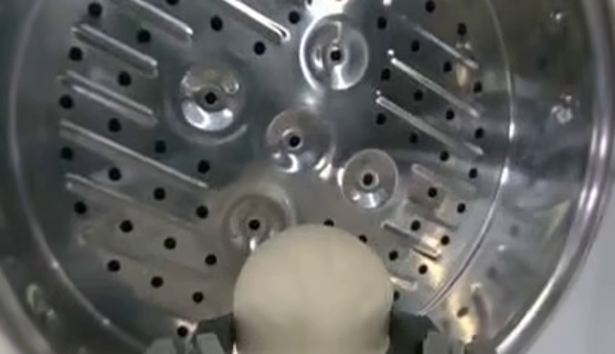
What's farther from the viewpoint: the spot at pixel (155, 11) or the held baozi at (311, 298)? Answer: The farther one is the spot at pixel (155, 11).
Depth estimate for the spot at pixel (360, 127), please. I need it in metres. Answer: I'd estimate 0.288 metres.
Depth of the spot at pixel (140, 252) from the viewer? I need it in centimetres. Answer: It's about 26.2 centimetres away.
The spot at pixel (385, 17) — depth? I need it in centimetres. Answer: That's 28.2 centimetres.
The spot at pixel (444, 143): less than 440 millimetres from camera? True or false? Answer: True
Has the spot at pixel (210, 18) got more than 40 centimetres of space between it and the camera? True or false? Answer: False
